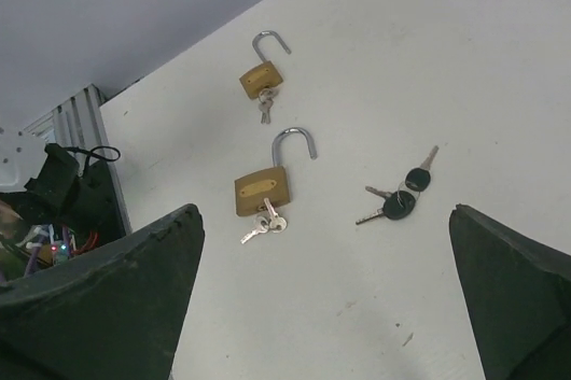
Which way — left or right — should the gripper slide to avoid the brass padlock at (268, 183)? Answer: Right.
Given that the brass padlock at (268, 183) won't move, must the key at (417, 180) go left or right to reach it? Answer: Left.
